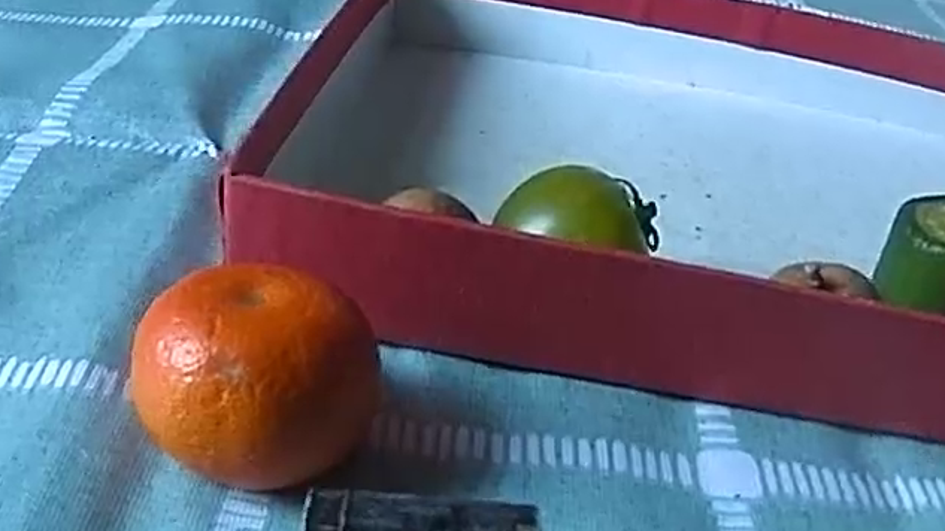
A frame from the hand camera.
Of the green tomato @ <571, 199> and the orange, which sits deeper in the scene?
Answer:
the green tomato
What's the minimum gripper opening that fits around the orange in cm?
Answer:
~4.4 centimetres
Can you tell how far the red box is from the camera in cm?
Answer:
~34.7 centimetres
